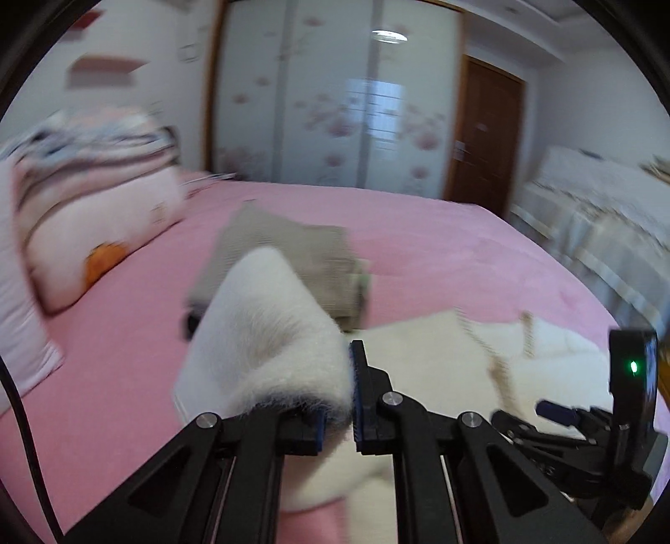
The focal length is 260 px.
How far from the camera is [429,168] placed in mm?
1843

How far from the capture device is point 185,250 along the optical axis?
526 mm

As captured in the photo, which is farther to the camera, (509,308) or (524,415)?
(509,308)

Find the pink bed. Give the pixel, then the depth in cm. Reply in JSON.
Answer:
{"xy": [126, 356], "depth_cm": 25.5}

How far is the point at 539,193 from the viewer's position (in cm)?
130.6

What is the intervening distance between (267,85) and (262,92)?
0.07m

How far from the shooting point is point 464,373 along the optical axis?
278mm

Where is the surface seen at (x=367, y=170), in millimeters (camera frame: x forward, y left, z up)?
(1901, -272, 905)

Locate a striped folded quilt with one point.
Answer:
(88, 142)

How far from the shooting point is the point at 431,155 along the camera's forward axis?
70.29 inches

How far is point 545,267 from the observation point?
64.4 centimetres

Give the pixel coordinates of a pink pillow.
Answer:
(96,226)

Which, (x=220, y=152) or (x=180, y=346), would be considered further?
(x=220, y=152)

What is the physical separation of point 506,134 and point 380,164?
5.702 feet

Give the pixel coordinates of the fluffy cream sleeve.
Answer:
(268,335)

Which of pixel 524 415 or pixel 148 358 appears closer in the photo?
pixel 524 415

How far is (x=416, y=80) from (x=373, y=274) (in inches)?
75.32

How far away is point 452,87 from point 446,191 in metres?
0.92

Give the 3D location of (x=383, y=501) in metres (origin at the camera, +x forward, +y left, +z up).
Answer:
(0.156, -0.042, -0.182)

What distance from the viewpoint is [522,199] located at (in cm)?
151.3

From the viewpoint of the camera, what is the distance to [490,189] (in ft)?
7.89
